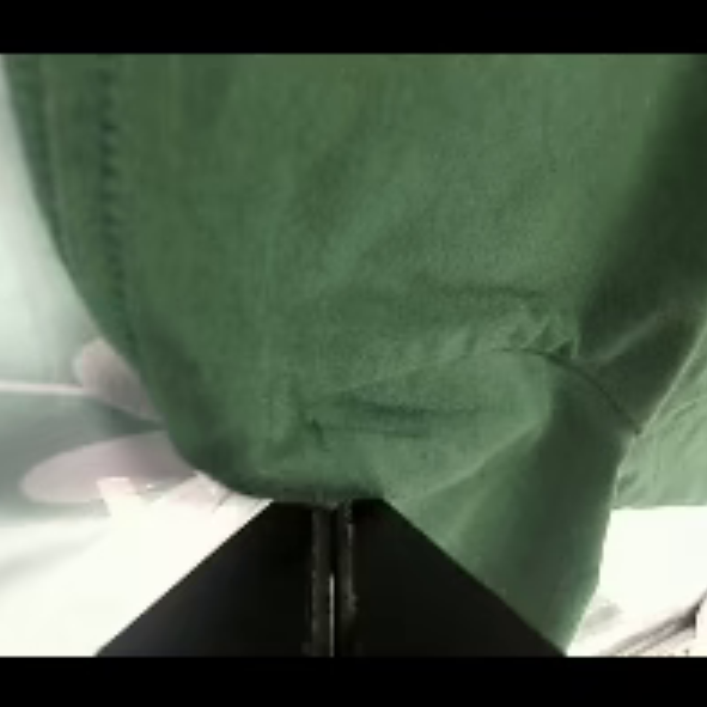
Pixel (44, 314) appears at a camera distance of 102 mm.
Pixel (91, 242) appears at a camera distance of 98 mm.
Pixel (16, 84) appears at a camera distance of 83 mm.
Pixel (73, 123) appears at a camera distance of 88 mm.
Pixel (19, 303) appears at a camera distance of 99 mm.
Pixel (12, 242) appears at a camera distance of 94 mm.
